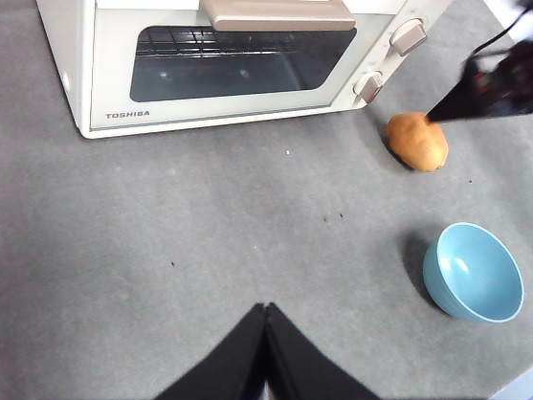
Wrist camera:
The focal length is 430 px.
(1) If you measured the potato at [417, 141] with a tape, what would you get along its longest side?
A: 92 millimetres
B: 34 millimetres
C: 55 millimetres
D: 20 millimetres
Solution: A
(2) distance from the potato at [417, 141] to the empty bowl at [475, 273]?
A: 182 millimetres
B: 263 millimetres
C: 379 millimetres
Solution: A
